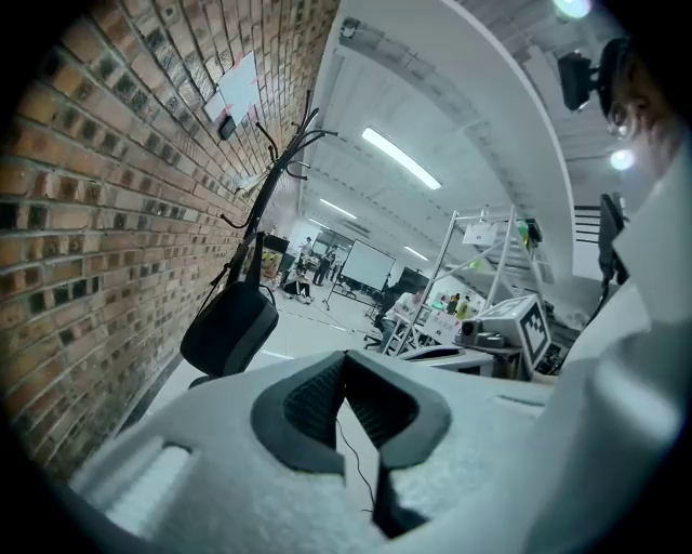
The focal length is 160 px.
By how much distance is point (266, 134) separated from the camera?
574 mm

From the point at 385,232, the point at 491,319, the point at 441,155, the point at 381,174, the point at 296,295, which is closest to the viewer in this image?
the point at 491,319

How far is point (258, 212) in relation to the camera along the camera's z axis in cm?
65.2

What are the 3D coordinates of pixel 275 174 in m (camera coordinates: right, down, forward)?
(-0.317, -0.454, 0.637)

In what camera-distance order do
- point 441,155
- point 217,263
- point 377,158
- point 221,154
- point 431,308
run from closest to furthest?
1. point 221,154
2. point 217,263
3. point 431,308
4. point 441,155
5. point 377,158

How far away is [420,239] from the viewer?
14.921 feet

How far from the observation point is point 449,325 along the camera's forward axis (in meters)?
1.128

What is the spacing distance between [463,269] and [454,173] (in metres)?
1.622

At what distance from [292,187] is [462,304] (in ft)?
10.575

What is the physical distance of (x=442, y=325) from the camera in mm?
1170

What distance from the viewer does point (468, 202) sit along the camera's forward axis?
2.279 meters

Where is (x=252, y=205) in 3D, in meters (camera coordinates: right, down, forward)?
(-0.874, -0.660, 1.348)

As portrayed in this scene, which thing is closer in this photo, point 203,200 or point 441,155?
point 203,200

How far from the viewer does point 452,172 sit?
1.872m

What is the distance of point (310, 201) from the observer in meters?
4.134

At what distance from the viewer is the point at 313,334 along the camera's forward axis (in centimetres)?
226.6

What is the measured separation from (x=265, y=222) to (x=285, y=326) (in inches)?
58.96

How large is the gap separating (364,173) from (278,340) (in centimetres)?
333.5

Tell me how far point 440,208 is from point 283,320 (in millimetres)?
3565

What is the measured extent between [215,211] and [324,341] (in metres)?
2.017

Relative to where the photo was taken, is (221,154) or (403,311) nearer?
(221,154)

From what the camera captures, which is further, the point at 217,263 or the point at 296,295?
the point at 296,295

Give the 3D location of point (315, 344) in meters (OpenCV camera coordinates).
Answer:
(-0.399, 0.915, 2.035)
